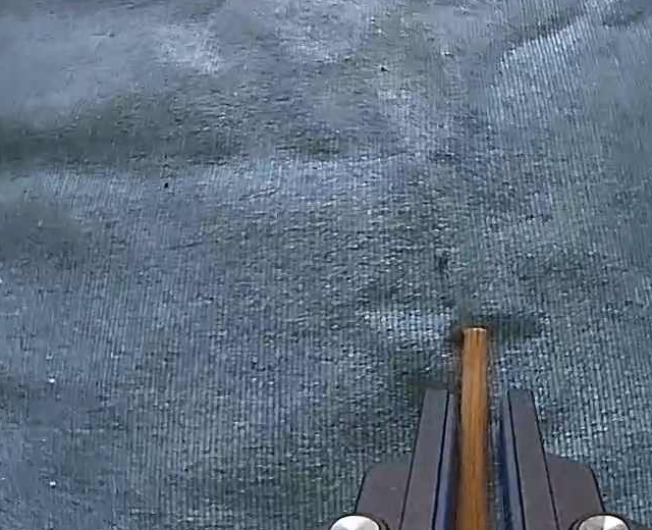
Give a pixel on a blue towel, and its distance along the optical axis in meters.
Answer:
(242, 97), 0.166 meters

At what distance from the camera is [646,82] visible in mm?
156

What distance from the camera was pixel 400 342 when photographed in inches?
5.35

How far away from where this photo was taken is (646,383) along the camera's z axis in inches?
4.94

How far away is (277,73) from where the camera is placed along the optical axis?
168mm

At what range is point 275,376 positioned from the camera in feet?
0.447

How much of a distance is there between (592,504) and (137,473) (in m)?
0.096

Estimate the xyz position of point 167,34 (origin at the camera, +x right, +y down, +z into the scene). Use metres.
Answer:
(-0.051, -0.068, 0.179)

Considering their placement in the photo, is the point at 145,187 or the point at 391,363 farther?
the point at 145,187

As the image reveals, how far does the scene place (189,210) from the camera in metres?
0.154

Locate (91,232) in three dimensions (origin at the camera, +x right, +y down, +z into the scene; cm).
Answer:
(-6.2, -0.8, 15.5)

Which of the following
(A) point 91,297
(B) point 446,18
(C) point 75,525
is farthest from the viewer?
(B) point 446,18

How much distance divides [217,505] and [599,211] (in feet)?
0.370

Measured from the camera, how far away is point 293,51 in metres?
0.171

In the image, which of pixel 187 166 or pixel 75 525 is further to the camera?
pixel 187 166

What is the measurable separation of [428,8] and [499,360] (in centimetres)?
10.5

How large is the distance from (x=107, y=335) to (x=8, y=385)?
0.031 metres

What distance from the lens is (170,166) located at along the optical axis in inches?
6.30
